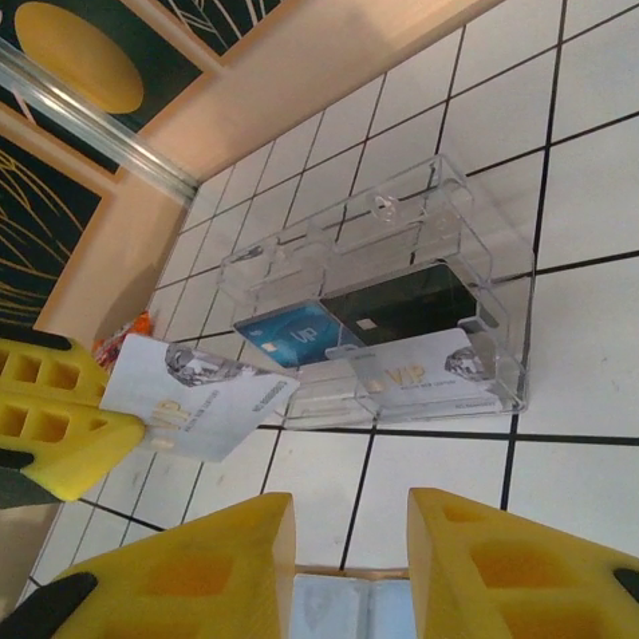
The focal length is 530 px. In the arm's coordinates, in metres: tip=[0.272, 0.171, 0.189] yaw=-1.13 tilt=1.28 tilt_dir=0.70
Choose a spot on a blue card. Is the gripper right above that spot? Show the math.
Blue card: at (298, 334)
Where the gripper would land: right of the picture
Offset right in the picture: about -0.144 m
Offset up in the picture: about 0.195 m
Picture right, in the arm's axes = (cos(yaw), sin(yaw)) = (cos(-1.13), sin(-1.13)) = (0.427, -0.904)
Picture up, in the arm's axes = (-sin(yaw), cos(yaw)) = (0.904, 0.427)
Move = offset right * picture right + offset up * picture up = -0.144 * (0.427, -0.904) + 0.195 * (0.904, 0.427) = (0.115, 0.213) m
Goal = tip + move = (0.272, 0.171) + (0.115, 0.213) = (0.387, 0.384) m
Length of the move = sqrt(0.115^2 + 0.213^2) = 0.242 m
Lined up (within 0.02 m)? 0.242 >= 0.02, so no
